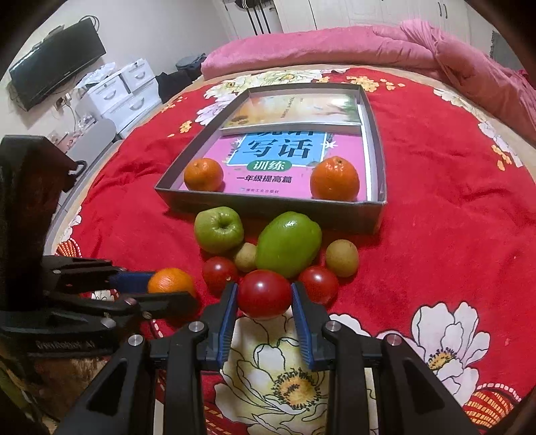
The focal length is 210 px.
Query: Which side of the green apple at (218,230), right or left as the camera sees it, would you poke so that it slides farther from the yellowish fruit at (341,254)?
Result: right
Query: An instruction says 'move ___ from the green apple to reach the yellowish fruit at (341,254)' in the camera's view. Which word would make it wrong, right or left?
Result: left
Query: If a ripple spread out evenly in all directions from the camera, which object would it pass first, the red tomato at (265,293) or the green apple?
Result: the red tomato
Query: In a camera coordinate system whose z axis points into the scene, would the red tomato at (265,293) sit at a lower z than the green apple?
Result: yes
